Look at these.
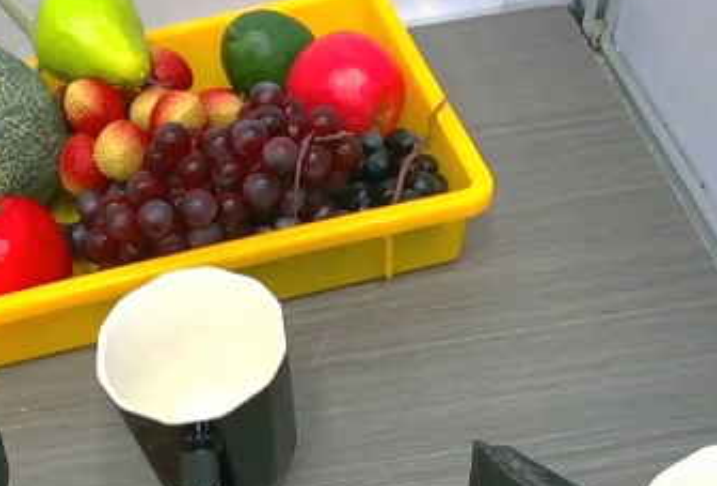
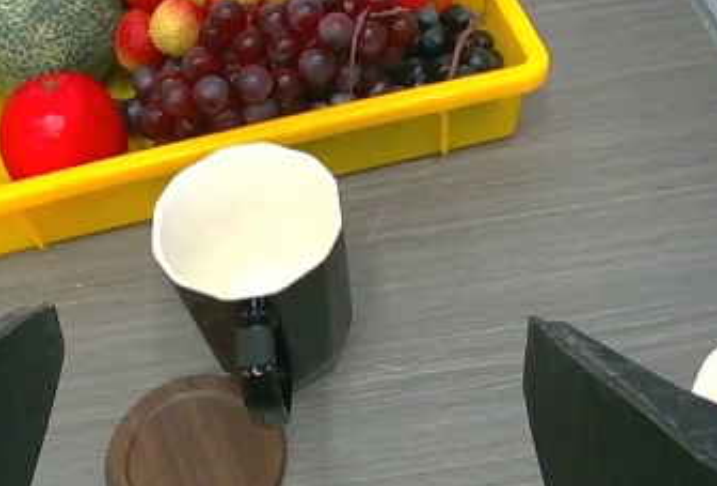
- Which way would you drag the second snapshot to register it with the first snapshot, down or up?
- Down
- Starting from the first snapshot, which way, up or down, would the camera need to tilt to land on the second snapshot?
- Down
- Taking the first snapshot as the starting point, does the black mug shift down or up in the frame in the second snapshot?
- Up
